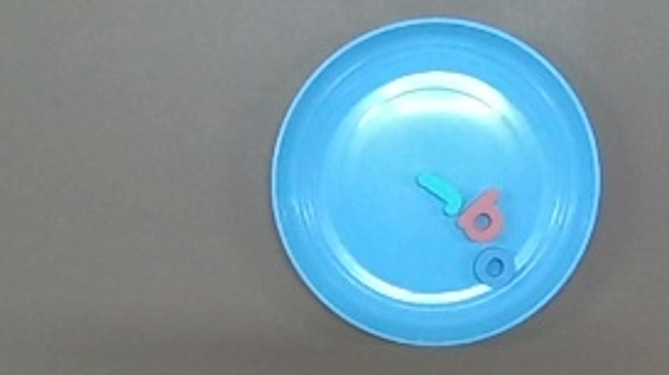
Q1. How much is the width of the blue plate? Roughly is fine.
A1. Somewhere near 8 in.

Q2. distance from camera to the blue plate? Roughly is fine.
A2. Depth: 23 in.

